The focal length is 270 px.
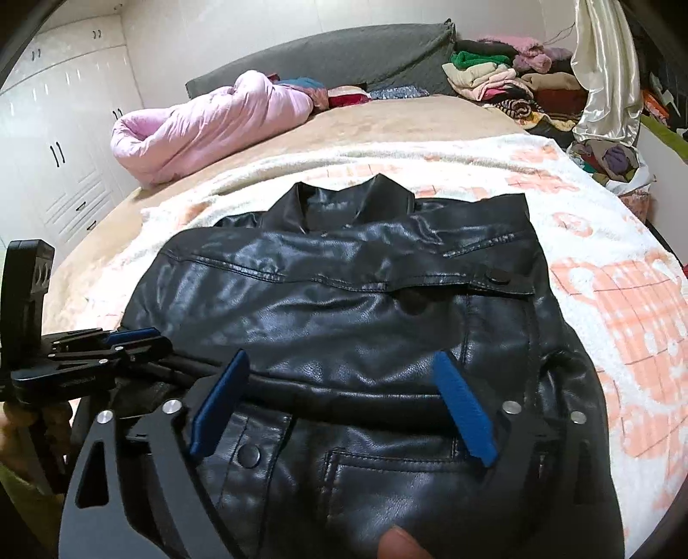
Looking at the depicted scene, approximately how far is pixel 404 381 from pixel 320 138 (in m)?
0.78

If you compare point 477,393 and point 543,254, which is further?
point 543,254

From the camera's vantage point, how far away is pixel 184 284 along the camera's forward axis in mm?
228

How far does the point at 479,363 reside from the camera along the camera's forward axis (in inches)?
4.54

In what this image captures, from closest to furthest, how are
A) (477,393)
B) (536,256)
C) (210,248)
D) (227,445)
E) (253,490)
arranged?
1. (477,393)
2. (253,490)
3. (227,445)
4. (536,256)
5. (210,248)

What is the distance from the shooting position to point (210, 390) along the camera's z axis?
0.258 feet

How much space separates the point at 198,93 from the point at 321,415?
2450 mm

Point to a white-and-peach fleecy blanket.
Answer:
[610,293]

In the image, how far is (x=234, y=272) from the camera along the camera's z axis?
0.23 metres

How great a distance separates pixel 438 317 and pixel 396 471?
3.62 inches

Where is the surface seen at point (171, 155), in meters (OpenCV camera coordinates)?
(-0.659, -0.488, 0.774)

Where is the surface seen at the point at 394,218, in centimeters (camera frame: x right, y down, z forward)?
(4.9, -6.0, 24.1)

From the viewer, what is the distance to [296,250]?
0.24 metres

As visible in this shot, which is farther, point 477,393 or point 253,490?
point 253,490

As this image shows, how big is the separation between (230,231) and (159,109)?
1128mm

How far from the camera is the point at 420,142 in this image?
530 mm

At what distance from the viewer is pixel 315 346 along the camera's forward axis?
0.16 m

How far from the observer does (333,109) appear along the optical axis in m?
1.24
